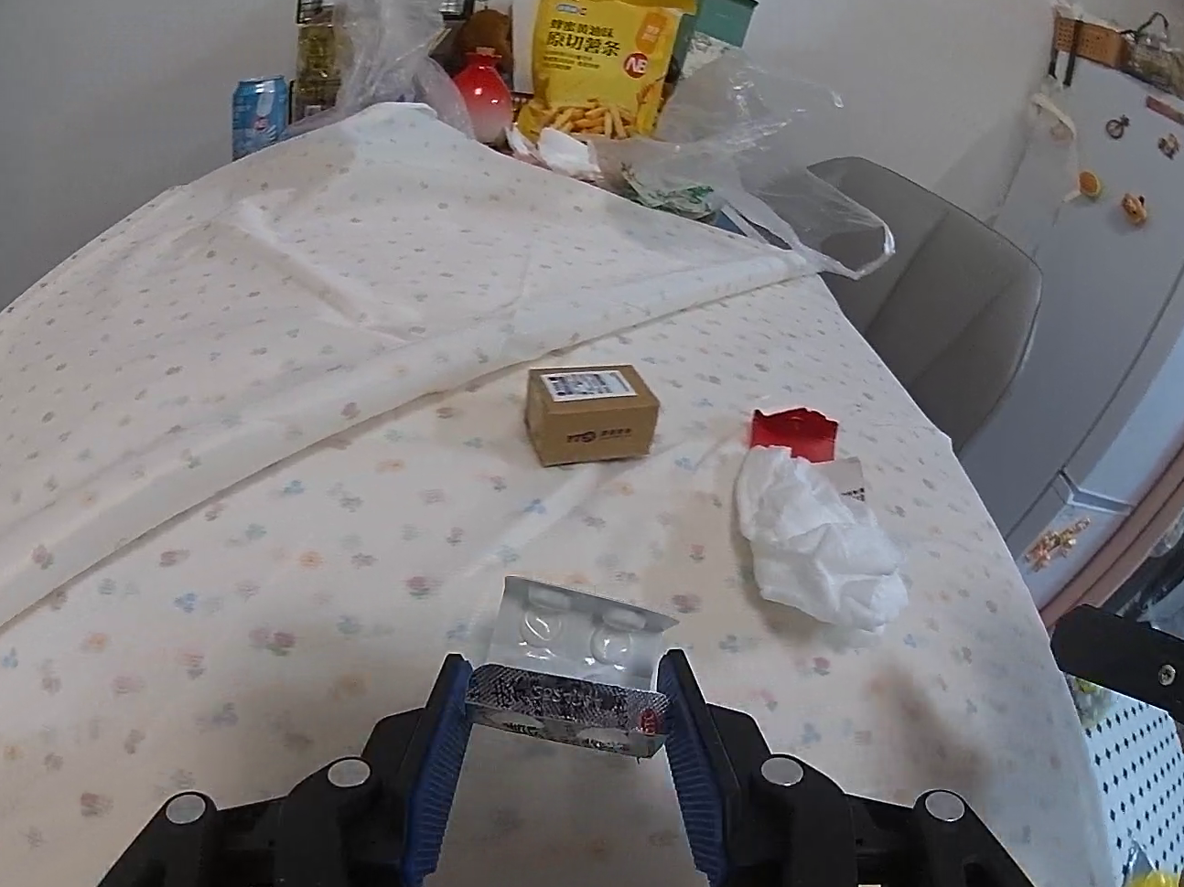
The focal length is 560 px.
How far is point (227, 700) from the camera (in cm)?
13.2
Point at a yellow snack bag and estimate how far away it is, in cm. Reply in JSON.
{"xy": [607, 54], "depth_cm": 53.5}
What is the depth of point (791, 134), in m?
0.322
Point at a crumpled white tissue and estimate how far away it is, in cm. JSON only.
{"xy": [822, 540], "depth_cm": 18.3}
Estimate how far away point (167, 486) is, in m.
0.155
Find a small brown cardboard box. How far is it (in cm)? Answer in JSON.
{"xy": [593, 412], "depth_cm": 20.7}
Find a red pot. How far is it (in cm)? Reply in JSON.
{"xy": [481, 91], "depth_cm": 54.2}
